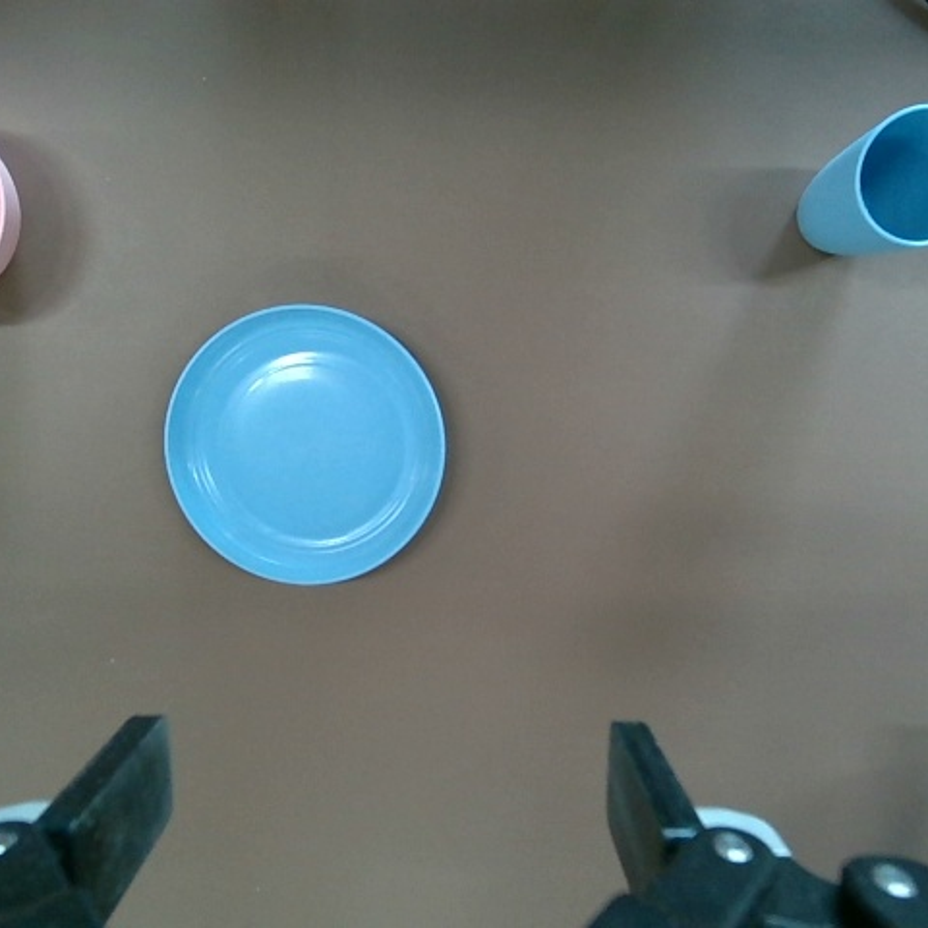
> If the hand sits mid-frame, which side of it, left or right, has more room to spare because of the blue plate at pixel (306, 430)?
right
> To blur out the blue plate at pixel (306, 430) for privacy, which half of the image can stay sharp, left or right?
right
